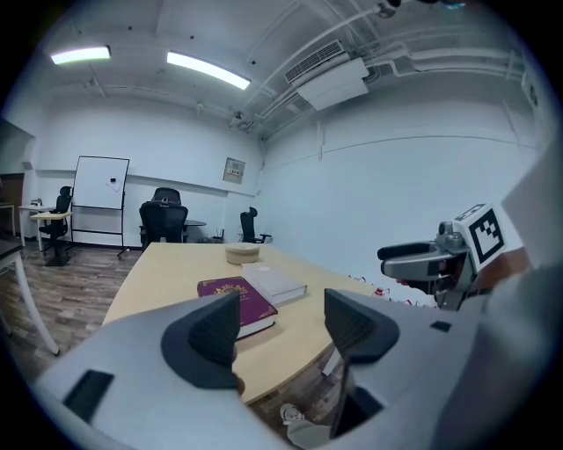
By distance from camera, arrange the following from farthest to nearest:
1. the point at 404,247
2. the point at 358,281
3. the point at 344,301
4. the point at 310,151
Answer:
the point at 310,151 → the point at 358,281 → the point at 404,247 → the point at 344,301

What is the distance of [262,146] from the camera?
307.7cm

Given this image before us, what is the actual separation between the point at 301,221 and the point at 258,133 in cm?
257.4

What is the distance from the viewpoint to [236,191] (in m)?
2.887

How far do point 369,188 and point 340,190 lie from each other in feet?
1.222

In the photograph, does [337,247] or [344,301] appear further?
[337,247]

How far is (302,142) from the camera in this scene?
2.159m

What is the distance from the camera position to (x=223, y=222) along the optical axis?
2.877 metres

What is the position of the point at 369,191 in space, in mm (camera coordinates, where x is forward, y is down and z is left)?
(1320, -404, -1000)

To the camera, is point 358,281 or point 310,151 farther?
point 310,151

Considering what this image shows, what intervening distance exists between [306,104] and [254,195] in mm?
2299

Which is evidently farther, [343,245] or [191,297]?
[343,245]

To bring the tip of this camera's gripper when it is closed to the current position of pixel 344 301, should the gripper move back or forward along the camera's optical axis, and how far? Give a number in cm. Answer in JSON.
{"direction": "back", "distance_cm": 4.3}

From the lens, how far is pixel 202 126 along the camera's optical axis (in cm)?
213.7

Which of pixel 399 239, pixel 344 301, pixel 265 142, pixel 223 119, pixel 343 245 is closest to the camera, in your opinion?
pixel 344 301

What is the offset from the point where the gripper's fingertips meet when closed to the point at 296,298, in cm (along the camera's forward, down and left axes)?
(32.8, 20.5, -4.5)

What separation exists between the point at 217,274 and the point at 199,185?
256.6cm

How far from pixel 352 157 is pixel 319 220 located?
3.114 feet

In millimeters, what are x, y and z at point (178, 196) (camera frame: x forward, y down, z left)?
(1265, -345, 1184)

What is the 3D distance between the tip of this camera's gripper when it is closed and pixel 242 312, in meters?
0.242

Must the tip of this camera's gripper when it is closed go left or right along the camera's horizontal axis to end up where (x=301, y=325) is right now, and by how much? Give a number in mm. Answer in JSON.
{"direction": "right", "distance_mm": 44}

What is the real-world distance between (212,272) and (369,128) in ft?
7.131

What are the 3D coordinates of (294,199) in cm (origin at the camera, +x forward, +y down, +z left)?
(222.6, -47.1, -20.9)

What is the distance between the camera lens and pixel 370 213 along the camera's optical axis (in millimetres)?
1309

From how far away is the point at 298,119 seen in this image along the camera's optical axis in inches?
87.02

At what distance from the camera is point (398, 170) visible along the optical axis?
3.499ft

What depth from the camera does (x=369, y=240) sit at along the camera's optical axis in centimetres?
131.0
